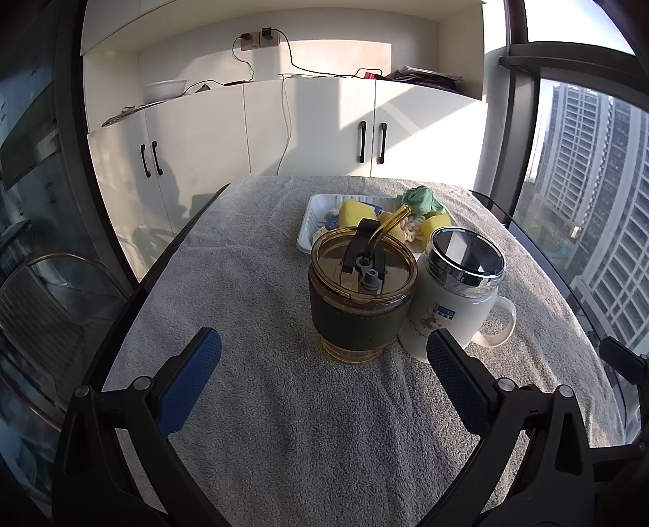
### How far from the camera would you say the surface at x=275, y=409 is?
7.7in

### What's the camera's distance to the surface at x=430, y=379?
8.5in

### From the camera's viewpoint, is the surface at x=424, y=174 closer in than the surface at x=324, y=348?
no

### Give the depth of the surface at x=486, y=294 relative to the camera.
6.9in

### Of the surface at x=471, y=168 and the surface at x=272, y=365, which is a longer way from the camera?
the surface at x=471, y=168

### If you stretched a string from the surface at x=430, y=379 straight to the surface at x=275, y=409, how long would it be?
6.1in

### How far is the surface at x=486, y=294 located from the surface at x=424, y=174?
26.3in

